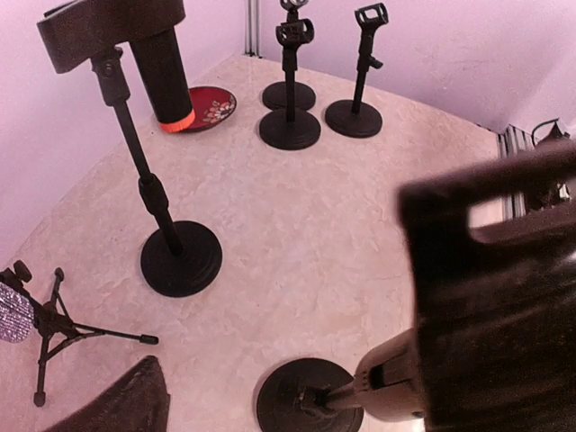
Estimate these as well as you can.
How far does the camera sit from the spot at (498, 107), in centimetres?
64.1
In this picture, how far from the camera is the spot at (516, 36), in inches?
19.4
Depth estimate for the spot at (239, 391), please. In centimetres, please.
30.5
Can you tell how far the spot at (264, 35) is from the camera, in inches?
31.7
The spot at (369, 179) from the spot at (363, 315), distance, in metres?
0.232
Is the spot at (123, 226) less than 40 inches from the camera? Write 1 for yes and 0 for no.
1
